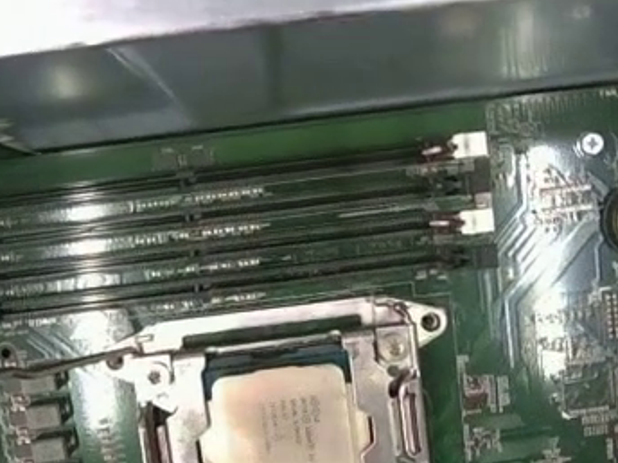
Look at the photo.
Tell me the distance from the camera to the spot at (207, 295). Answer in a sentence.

The spot at (207, 295) has a depth from the camera of 20.9 cm.

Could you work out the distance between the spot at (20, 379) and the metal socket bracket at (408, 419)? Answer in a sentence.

Going straight from the spot at (20, 379) to the metal socket bracket at (408, 419) covers 11.5 cm.

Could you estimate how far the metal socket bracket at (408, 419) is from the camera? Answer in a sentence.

The estimated depth of the metal socket bracket at (408, 419) from the camera is 20.8 cm.

